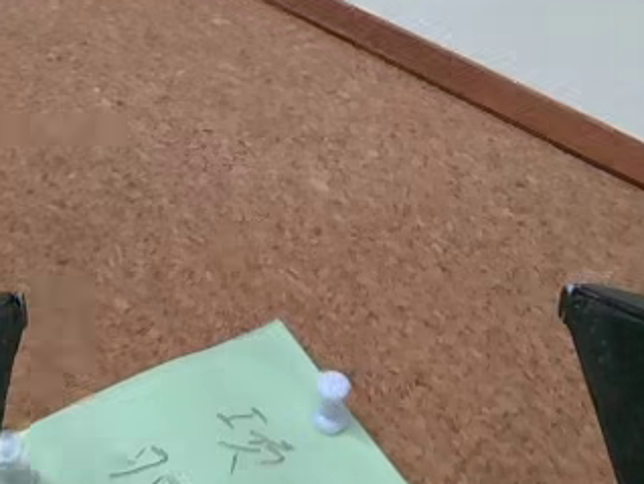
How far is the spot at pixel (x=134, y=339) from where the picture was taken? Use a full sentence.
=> Measured from the camera, the spot at pixel (x=134, y=339) is 16.9 centimetres away.
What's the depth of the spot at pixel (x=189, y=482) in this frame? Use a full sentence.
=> Measured from the camera, the spot at pixel (x=189, y=482) is 14.6 centimetres away.
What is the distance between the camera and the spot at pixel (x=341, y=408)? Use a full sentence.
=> As far as I can tell, the spot at pixel (x=341, y=408) is 15.5 centimetres from the camera.
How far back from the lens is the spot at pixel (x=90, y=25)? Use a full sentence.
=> The distance from the camera to the spot at pixel (x=90, y=25) is 25.2 centimetres.
